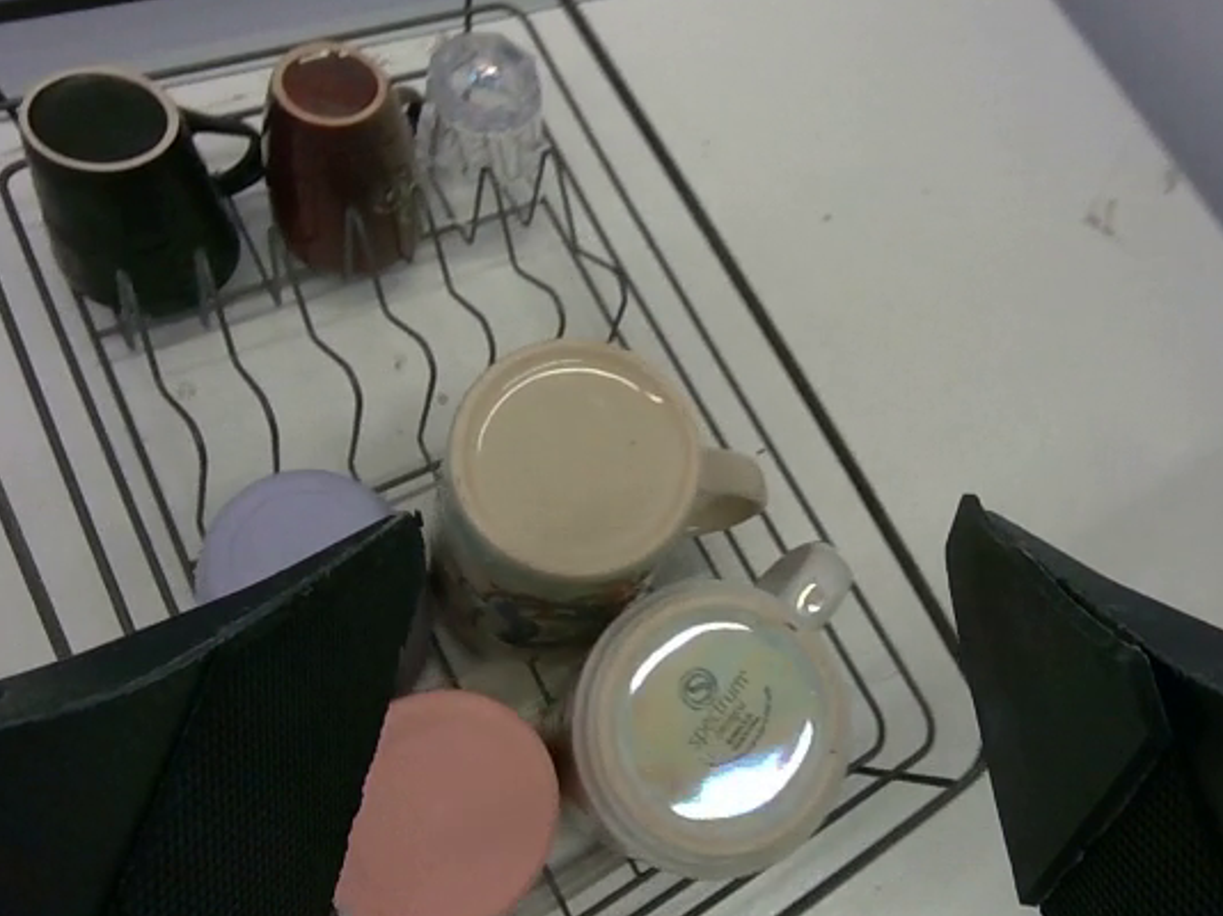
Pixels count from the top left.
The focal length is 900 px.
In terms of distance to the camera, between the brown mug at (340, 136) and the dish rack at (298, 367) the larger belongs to the dish rack.
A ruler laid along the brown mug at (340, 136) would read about 10 centimeters.
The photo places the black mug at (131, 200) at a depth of 32 centimeters.
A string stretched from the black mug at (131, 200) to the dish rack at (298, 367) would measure 10 centimeters.
